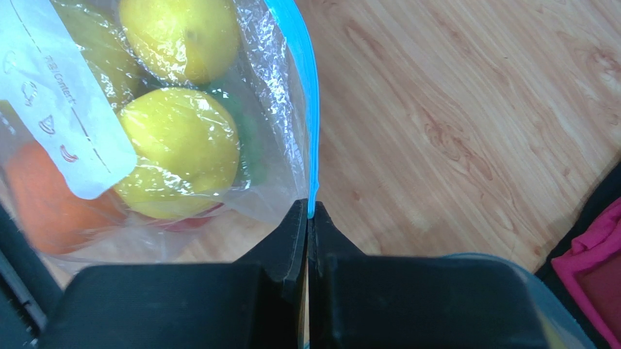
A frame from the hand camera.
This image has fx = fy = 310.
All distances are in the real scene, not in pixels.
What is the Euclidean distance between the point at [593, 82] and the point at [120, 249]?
It's about 49 centimetres.

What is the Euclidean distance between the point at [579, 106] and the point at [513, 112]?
It's about 7 centimetres.

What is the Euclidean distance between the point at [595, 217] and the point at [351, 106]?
It's about 25 centimetres.

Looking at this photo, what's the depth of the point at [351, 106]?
The point at [351, 106] sits about 30 centimetres away.

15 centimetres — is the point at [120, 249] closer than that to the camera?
Nope.

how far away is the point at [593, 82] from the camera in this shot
I'd estimate 32 centimetres.

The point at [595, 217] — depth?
I'd estimate 29 centimetres.

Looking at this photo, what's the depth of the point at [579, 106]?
31 centimetres.

